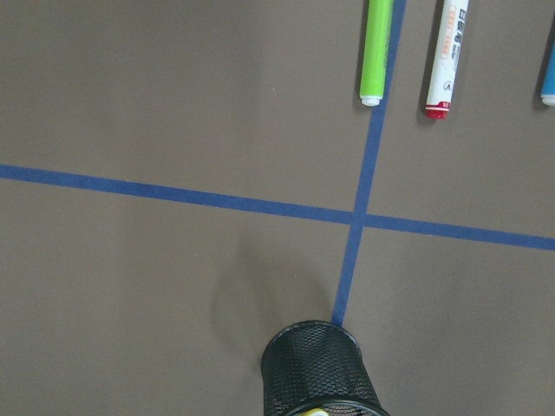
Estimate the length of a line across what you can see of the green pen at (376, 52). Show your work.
Actual size ≈ 1.5 cm
Edge pixels: (364, 51), (387, 53)
Size in the image = √((387 - 364)² + (53 - 51)²) = 23 px
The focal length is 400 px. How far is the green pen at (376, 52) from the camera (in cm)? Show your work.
Depth = focal length · actual size / size in the image = 400 · 1.5 / 23 = 26.1 cm
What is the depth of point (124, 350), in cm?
32.1
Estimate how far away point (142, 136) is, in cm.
28.4
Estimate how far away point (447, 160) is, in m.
0.30
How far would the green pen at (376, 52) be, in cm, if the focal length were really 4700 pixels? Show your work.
Depth = focal length · actual size / size in the image = 4700 · 1.5 / 23 = 306.5 cm
